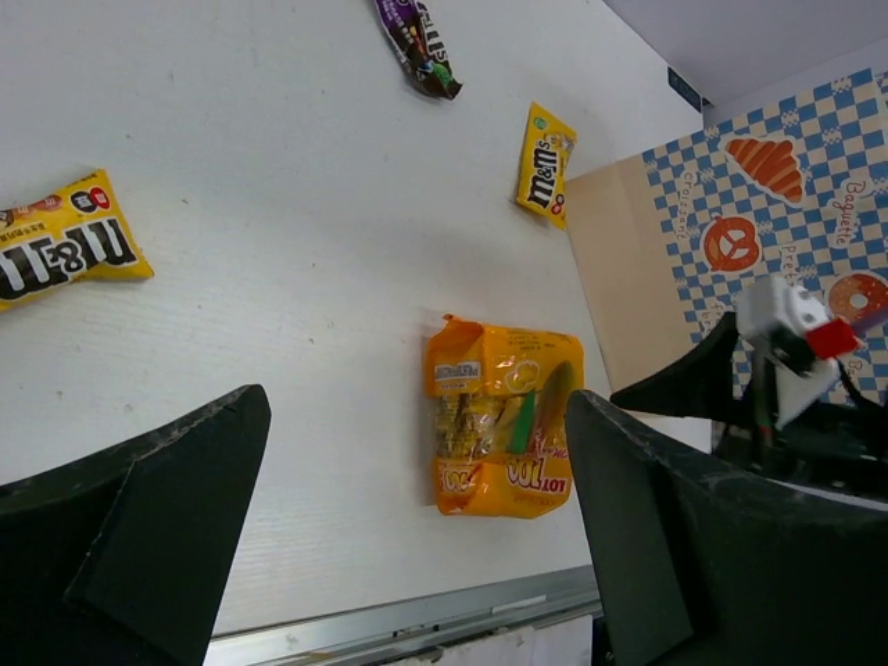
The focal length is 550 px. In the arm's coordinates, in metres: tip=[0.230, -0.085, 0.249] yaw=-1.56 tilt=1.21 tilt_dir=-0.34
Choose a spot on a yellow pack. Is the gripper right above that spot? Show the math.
Yellow pack: at (501, 382)
Where the gripper would land: (165, 422)
Error right in the picture ≈ 0.216 m
Error up in the picture ≈ 0.034 m
Picture right, in the arm's axes = (cos(yaw), sin(yaw)) = (cos(-1.56), sin(-1.56)) = (0.011, -1.000)
Picture up, in the arm's axes = (-sin(yaw), cos(yaw)) = (1.000, 0.011)
Move = error right × picture right + error up × picture up = 0.216 × (0.011, -1.000) + 0.034 × (1.000, 0.011) = (0.036, -0.216) m
Goal = tip + move = (0.230, -0.085) + (0.036, -0.216) = (0.266, -0.301) m
Distance to move = √(0.036² + (-0.216)²) = 0.219 m
Lined up (within 0.02 m)? 0.219 ≥ 0.02, so no
